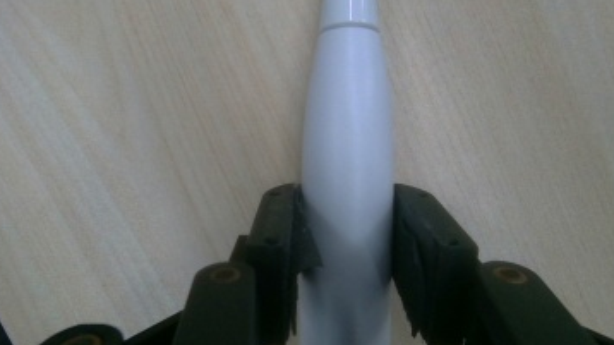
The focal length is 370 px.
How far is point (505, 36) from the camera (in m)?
0.113
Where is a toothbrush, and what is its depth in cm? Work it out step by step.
Location: (347, 181)
Opposite edges: (303, 188), (392, 189)
Size in the image = sqrt((392 - 303)**2 + (189 - 188)**2) = 89 px
Physical size ~ 2.1 cm
Depth = focal length * physical size / size in the image = 370 * 2.1 / 89 = 8.7 cm
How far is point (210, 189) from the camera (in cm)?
11.8
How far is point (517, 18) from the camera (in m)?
0.113
